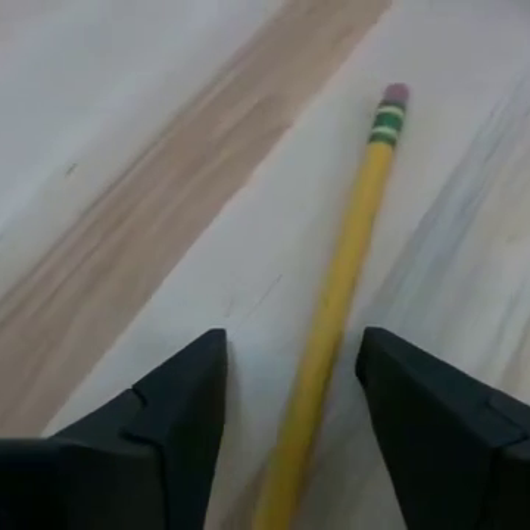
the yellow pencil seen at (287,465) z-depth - 0.090 meters
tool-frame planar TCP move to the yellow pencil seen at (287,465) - left 0.004 meters / down 0.011 meters
